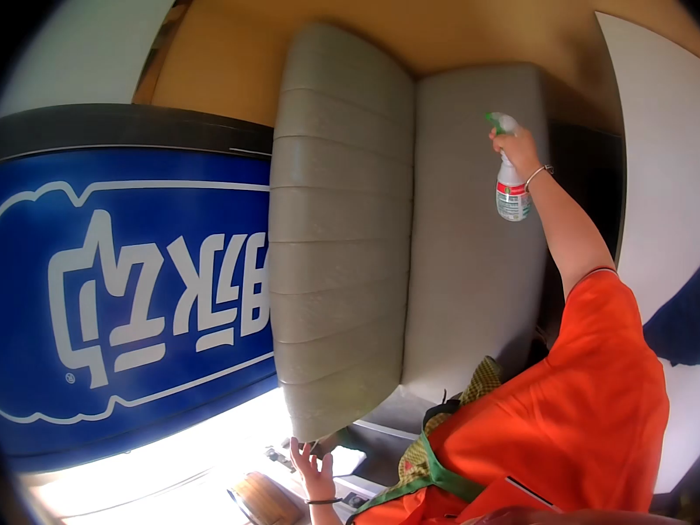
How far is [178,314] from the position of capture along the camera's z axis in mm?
487

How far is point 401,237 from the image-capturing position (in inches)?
31.68

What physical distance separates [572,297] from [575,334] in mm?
53

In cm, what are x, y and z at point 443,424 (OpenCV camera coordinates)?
(15.4, 27.4, 37.2)

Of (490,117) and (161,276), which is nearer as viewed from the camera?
(490,117)

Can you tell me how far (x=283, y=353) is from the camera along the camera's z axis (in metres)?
0.623

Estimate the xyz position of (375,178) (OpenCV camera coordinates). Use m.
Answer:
(0.059, -0.203, 0.621)

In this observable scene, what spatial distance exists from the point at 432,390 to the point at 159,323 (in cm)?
92.2

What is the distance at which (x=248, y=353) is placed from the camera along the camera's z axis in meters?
0.644

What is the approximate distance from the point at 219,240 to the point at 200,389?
36.2cm

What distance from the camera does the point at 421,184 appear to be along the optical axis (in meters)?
0.836

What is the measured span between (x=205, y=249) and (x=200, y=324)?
6.64 inches

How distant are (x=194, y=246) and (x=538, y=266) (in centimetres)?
89.2

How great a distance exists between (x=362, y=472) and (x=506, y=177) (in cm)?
172.9

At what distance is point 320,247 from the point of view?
59.8 cm

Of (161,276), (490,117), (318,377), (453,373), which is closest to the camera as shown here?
(490,117)

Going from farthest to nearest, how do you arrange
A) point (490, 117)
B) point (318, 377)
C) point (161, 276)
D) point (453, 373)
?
point (453, 373) > point (318, 377) > point (161, 276) > point (490, 117)

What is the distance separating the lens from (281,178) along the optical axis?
0.573 m

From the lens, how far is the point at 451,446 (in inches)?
8.24

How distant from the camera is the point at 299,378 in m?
0.628

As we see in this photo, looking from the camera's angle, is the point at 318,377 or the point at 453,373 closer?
the point at 318,377

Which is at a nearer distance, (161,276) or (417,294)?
(161,276)

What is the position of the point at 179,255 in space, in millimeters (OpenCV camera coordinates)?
(-355, -16, 473)
